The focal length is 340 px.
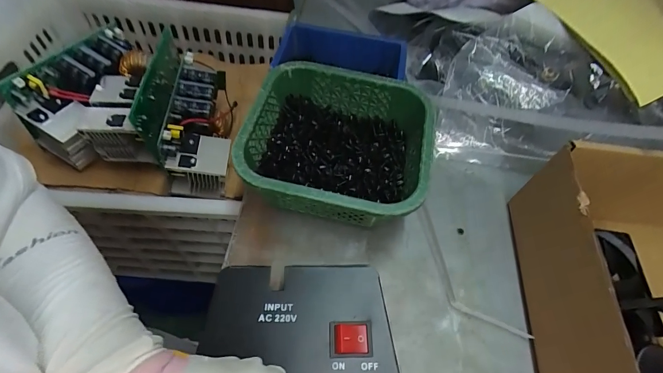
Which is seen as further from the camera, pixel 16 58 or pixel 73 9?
pixel 73 9

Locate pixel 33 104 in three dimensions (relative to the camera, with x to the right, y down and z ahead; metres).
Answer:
(-0.363, -0.100, 0.416)

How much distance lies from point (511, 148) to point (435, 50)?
0.495 feet

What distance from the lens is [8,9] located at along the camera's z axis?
2.015 ft

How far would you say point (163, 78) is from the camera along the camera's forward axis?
45.6 centimetres

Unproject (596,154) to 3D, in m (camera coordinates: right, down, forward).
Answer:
(0.218, -0.026, 0.281)

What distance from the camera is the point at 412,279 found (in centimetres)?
31.6

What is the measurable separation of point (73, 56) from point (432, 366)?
0.541 m

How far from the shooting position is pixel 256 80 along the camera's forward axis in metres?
0.617

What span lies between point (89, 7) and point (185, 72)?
0.468 meters

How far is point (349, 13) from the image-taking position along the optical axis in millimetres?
573

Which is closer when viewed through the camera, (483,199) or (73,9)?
(483,199)

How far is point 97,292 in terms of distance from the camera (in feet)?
0.807

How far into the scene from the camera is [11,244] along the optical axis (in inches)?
9.94

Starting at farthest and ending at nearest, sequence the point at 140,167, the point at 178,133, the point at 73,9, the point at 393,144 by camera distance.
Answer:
the point at 73,9
the point at 140,167
the point at 178,133
the point at 393,144

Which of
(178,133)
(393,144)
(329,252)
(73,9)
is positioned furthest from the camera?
(73,9)

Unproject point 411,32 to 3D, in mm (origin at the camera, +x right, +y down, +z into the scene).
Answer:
(107, -206, 457)

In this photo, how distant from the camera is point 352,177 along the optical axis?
327 millimetres

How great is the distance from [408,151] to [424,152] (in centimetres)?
5.0

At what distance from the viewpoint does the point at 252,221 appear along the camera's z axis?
1.072ft

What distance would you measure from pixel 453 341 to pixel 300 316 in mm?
131

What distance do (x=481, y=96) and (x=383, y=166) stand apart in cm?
13.3

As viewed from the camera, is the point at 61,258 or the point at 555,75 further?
the point at 555,75
